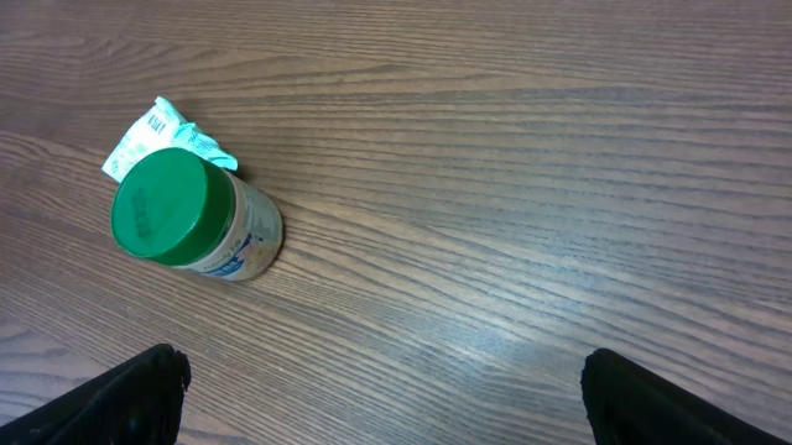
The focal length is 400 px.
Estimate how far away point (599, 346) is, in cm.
21.8
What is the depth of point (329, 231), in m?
0.284
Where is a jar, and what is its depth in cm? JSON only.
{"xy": [196, 223], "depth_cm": 21.3}
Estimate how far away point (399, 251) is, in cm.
26.6
